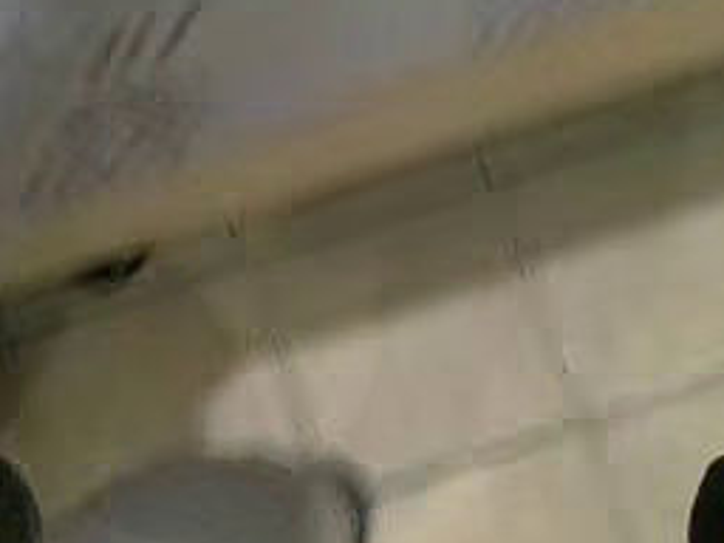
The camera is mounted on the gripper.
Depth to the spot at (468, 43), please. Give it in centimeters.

54.6 cm, roughly.

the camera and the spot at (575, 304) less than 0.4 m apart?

No

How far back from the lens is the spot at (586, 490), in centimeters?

76.6 cm.

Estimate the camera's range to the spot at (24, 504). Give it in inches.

Its depth is about 4.0 in.

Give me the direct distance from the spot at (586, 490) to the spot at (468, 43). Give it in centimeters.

Estimated: 34.8 cm.

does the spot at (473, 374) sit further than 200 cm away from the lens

No

